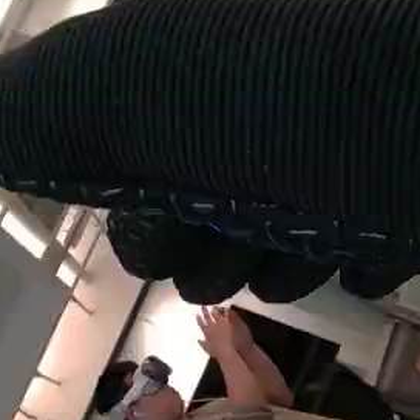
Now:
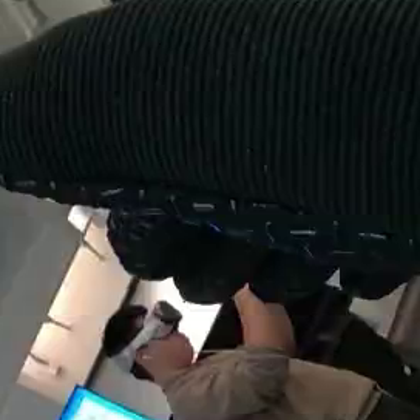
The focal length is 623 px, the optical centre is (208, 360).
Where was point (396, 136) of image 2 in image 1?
on the gripper
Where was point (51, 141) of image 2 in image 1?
on the gripper
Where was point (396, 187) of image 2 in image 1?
on the gripper
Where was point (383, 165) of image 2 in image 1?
on the gripper
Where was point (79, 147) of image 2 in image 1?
on the gripper
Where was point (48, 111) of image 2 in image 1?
on the gripper
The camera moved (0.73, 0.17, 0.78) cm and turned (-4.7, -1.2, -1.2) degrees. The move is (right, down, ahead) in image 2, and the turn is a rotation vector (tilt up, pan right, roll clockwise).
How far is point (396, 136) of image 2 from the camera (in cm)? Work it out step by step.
Match in image 1: it moves with the camera, so can't triangulate
Depth ≈ 6.3 cm
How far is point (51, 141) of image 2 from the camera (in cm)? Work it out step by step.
Match in image 1: it moves with the camera, so can't triangulate
Depth ≈ 8.2 cm
